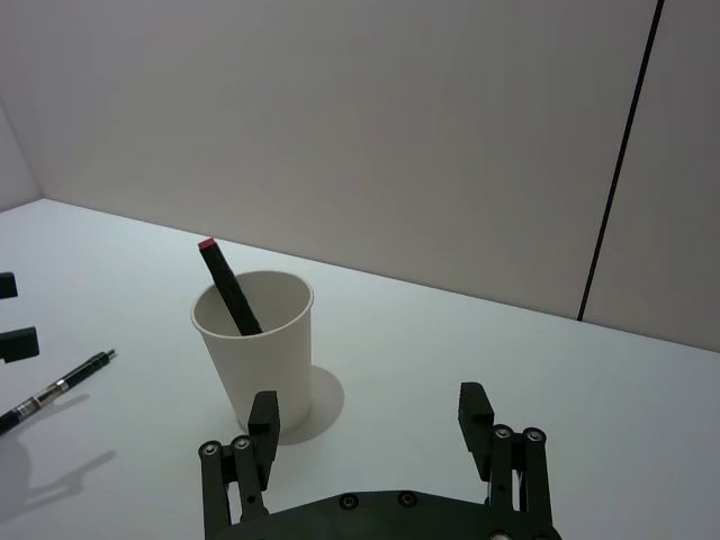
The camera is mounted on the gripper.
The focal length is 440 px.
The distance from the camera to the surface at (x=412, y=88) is 43.4 centimetres.
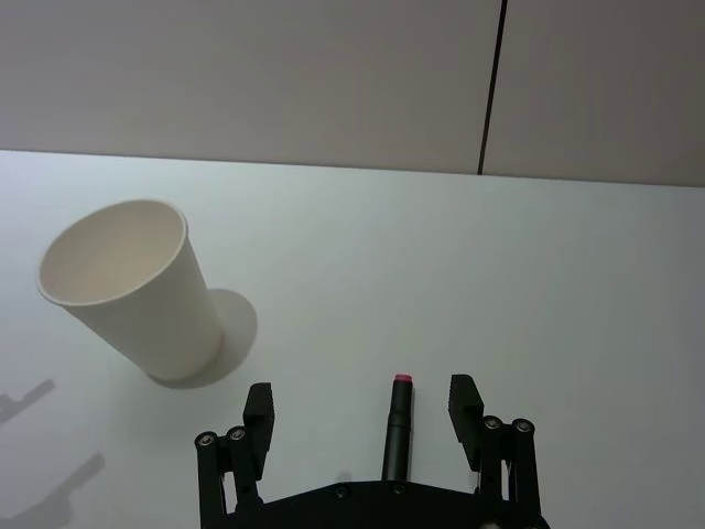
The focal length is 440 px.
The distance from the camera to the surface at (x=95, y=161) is 53.1 centimetres.
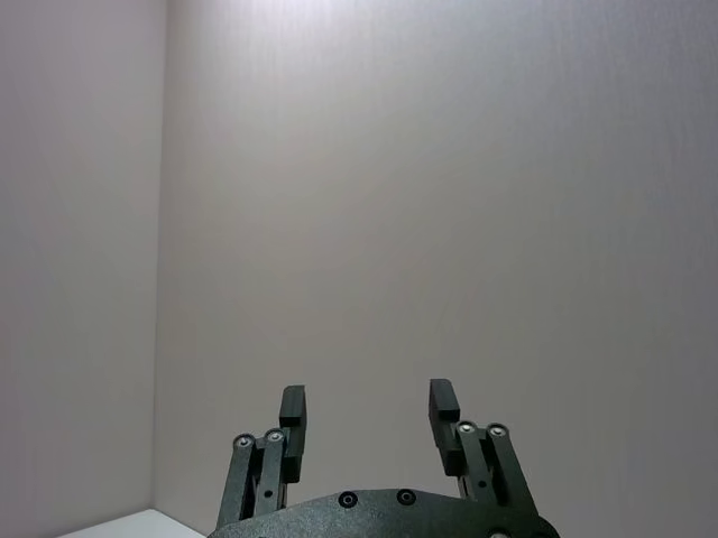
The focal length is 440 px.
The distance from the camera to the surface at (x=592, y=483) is 33.2 centimetres.
